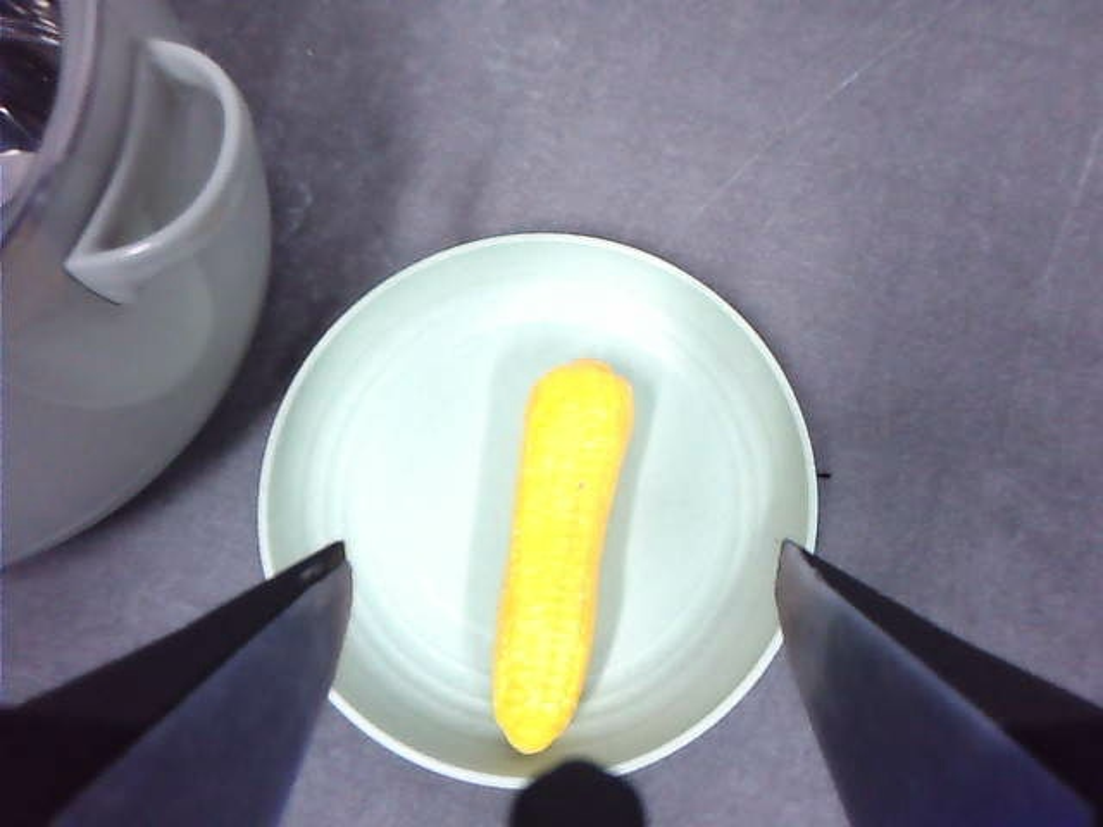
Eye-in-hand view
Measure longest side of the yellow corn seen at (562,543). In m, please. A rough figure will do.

0.13 metres.

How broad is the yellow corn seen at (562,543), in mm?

32 millimetres.

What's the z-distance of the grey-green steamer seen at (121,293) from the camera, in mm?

218 millimetres.

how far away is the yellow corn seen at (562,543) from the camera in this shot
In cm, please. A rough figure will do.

26 centimetres.

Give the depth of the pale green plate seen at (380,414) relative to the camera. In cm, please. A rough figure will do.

31 centimetres.

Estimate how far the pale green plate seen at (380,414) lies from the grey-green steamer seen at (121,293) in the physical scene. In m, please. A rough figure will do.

0.11 metres.

